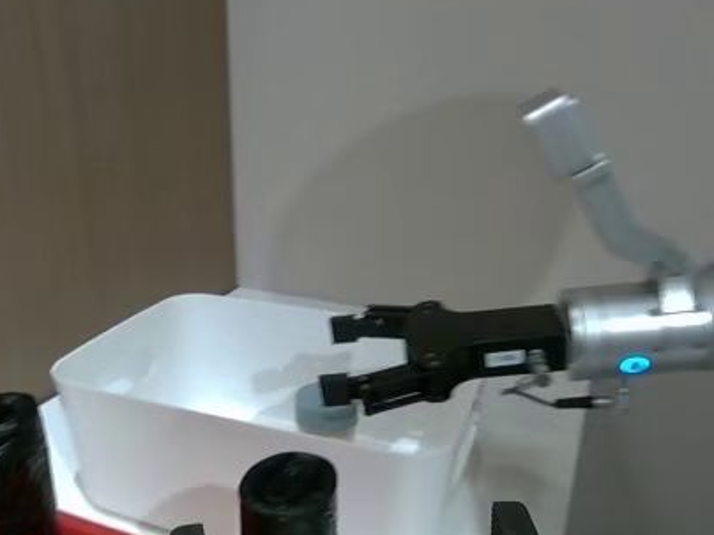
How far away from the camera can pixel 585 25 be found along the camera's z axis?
2.507ft

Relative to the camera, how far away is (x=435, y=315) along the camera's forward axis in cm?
45.0

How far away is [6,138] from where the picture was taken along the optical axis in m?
0.598

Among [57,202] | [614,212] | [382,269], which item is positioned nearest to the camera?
[614,212]

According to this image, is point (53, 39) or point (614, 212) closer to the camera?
point (614, 212)

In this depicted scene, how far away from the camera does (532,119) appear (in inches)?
14.44

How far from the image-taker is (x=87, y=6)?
672mm

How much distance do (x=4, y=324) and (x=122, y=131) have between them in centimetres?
24.4

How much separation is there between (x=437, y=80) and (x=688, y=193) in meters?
0.305

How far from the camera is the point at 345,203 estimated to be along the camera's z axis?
0.915 m

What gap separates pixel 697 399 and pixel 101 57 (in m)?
0.774

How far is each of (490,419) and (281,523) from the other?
43.0cm

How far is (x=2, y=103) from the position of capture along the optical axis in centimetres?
59.0

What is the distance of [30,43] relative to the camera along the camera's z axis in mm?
612

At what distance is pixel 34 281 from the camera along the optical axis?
2.117ft

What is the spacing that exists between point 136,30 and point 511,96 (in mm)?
418

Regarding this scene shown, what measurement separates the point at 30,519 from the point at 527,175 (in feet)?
2.130

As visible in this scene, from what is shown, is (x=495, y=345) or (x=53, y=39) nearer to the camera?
(x=495, y=345)

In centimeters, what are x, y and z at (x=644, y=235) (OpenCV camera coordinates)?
(15.7, -1.7, 39.0)

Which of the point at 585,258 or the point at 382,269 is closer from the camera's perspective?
the point at 585,258

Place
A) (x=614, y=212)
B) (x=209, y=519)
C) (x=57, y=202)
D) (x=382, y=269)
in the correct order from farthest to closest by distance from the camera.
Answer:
(x=382, y=269)
(x=57, y=202)
(x=209, y=519)
(x=614, y=212)

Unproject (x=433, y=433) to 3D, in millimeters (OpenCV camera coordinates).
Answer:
(67, 147, 612)

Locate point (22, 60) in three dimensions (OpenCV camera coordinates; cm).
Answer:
(-29.5, -18.2, 60.6)
